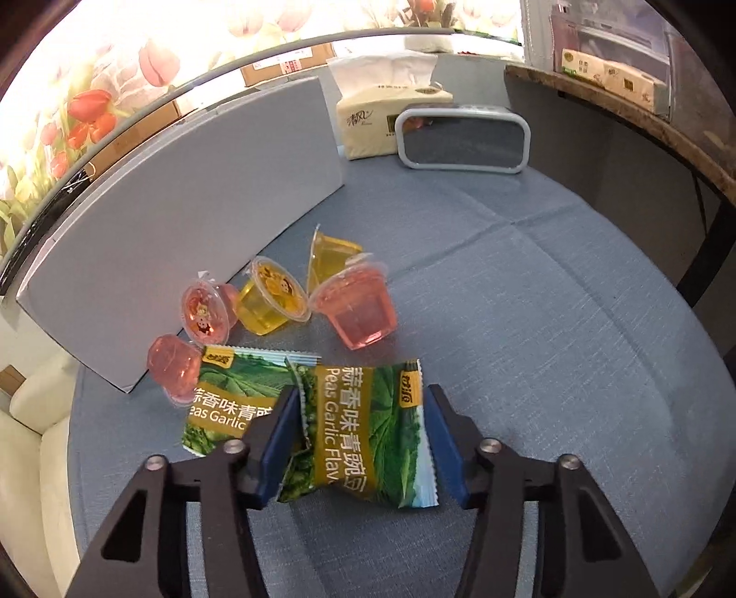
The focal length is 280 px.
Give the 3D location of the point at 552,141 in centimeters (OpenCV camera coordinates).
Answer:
(55.0, -51.4, 56.4)

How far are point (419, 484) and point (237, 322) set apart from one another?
0.148 m

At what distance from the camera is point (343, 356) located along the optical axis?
0.500 ft

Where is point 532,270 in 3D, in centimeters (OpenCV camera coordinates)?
(11.4, -3.2, 16.4)

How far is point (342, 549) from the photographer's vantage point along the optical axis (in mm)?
93

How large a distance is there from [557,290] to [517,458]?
130mm

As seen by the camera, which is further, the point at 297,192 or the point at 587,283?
the point at 297,192

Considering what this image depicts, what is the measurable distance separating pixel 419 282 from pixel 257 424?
127mm

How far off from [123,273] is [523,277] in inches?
10.25

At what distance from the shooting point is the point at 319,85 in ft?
0.601

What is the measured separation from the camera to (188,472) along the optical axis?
64 mm

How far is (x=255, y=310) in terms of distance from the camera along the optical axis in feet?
0.513

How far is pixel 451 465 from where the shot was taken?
76 mm

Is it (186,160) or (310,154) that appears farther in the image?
(310,154)

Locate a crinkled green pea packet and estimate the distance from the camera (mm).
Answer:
[363, 428], 107 mm

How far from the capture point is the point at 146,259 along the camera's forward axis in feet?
0.471

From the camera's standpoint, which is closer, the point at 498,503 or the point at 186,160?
the point at 498,503

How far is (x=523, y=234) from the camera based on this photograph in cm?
18.5
